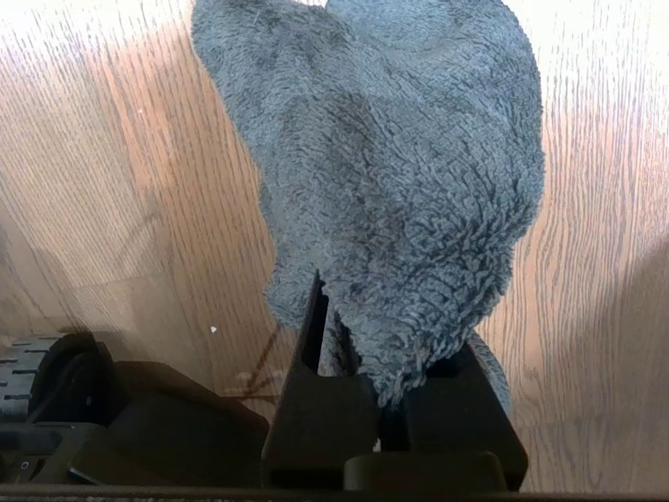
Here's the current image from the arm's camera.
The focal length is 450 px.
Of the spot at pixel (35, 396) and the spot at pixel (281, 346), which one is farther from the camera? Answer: the spot at pixel (281, 346)
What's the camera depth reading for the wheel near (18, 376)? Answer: approx. 41.8 cm
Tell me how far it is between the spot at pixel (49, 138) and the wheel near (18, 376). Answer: approx. 23.1 cm
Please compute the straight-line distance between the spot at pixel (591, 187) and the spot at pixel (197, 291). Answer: approx. 43.1 cm
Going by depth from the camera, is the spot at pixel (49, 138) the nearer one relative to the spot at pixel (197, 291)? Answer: yep
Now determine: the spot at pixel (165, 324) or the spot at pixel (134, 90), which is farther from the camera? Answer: the spot at pixel (165, 324)
